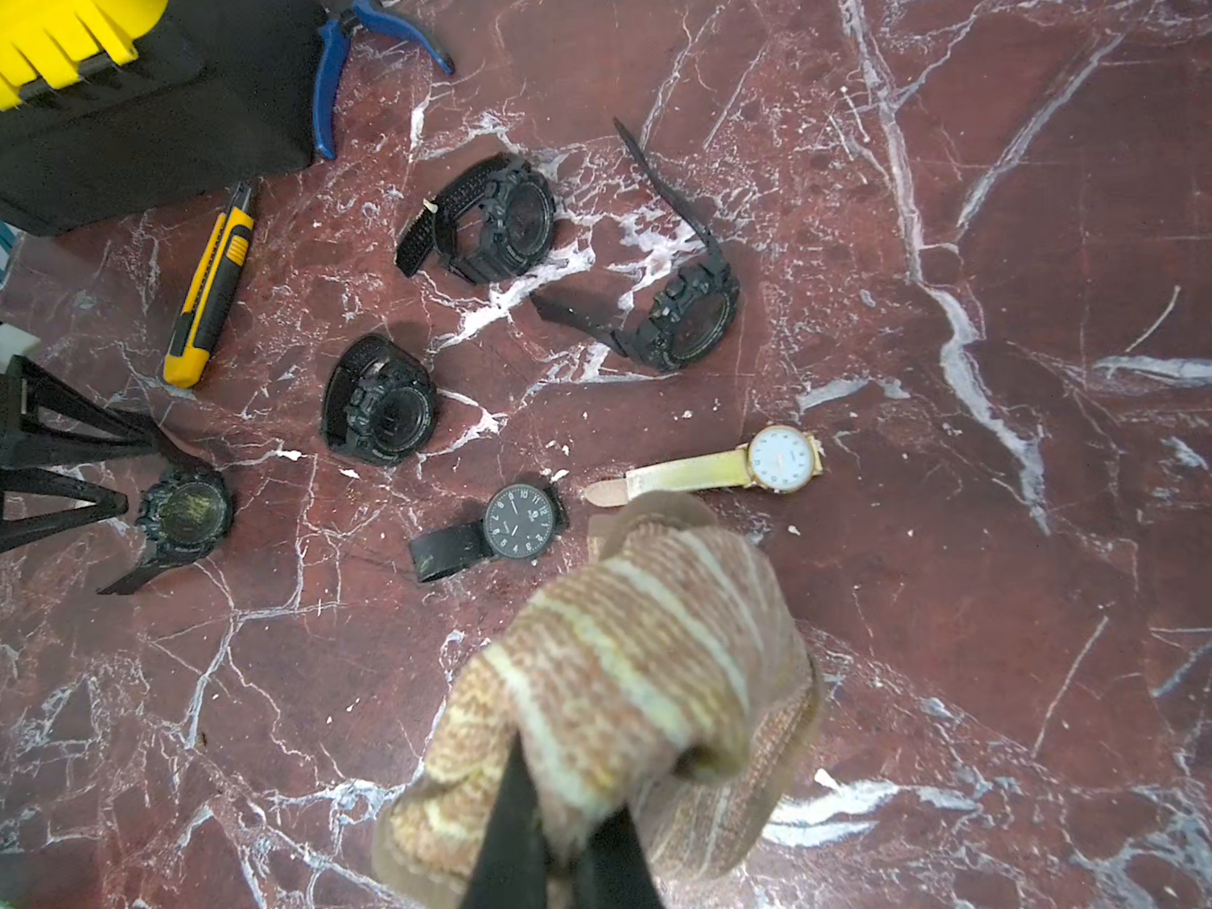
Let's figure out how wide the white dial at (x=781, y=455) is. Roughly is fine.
about 3 cm
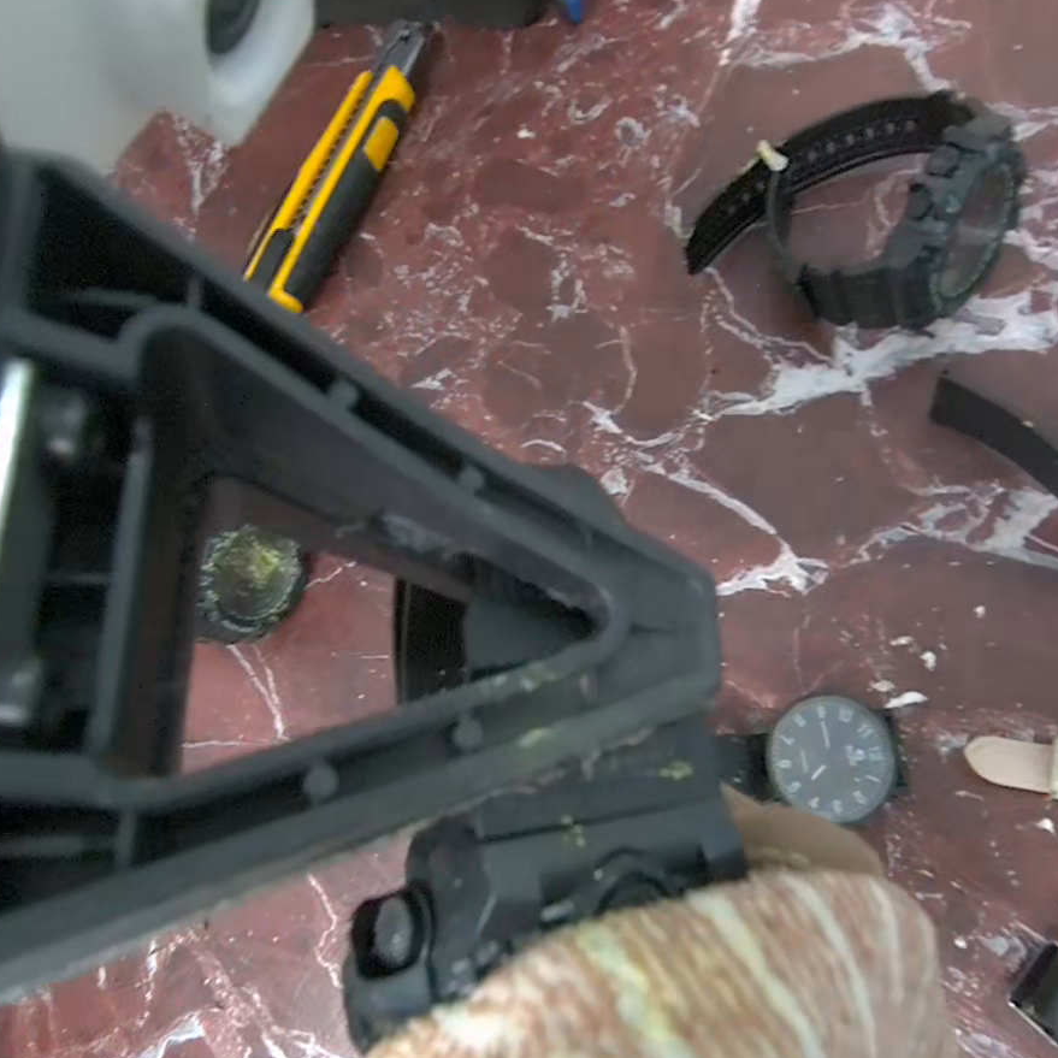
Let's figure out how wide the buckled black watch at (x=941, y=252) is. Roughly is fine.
about 9 cm
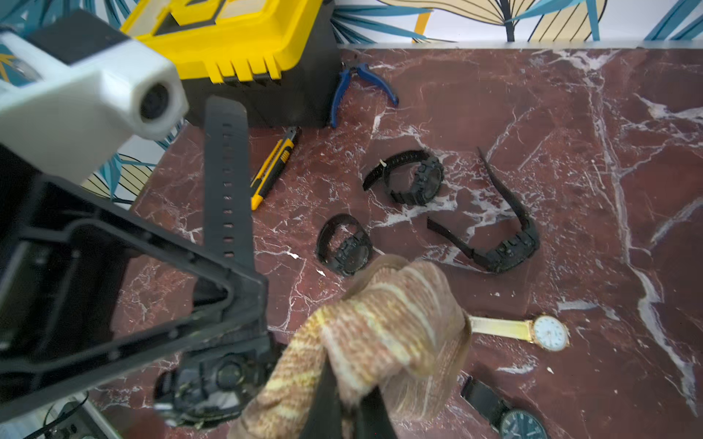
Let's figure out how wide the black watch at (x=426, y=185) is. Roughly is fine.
about 9 cm
